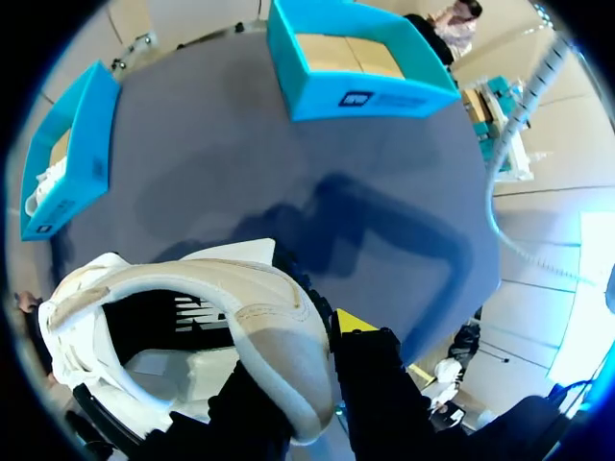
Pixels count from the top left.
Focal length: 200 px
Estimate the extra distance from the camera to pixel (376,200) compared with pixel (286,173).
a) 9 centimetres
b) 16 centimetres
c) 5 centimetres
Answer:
c
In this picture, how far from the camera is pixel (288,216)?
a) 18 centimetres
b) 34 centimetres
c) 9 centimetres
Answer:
b
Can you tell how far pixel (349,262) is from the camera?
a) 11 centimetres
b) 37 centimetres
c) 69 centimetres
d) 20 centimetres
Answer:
b
